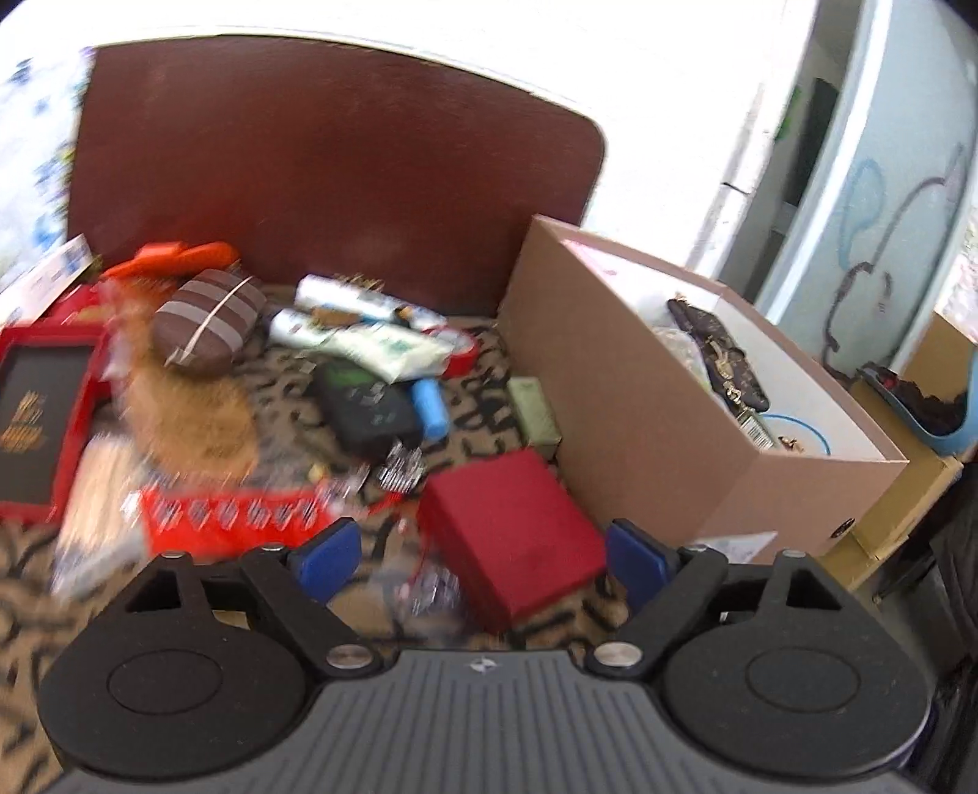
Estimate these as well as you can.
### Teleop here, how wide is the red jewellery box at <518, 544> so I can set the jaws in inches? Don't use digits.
three inches

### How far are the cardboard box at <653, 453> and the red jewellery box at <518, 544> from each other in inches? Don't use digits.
three inches

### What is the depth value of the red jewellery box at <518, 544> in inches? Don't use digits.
eight inches

